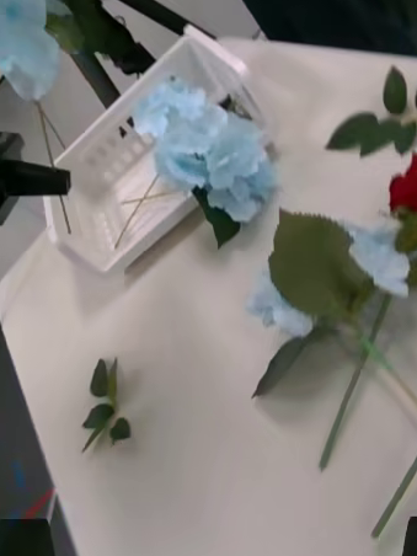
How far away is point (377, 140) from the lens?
58.9 cm

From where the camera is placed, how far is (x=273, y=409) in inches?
19.07

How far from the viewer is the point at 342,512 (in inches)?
15.52

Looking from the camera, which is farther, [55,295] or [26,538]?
[55,295]

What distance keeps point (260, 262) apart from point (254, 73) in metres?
0.427

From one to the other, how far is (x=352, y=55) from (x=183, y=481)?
24.79 inches

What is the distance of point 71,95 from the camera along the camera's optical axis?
217.1cm

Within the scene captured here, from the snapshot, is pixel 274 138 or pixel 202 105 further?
pixel 274 138

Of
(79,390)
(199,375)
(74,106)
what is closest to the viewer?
(199,375)

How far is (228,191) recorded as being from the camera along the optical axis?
2.032 feet

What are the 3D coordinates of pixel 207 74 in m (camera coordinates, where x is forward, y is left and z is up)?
(0.852, 0.002, 0.356)

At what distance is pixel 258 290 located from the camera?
46.5 cm

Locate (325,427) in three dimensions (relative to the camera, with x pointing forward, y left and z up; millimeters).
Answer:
(442, -108, -139)

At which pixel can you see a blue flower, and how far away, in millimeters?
(204,150), 605 millimeters

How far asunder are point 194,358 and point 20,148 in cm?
30.9

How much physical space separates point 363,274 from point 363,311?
6.3 centimetres

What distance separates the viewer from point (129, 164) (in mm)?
913

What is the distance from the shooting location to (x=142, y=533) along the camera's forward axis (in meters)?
0.499
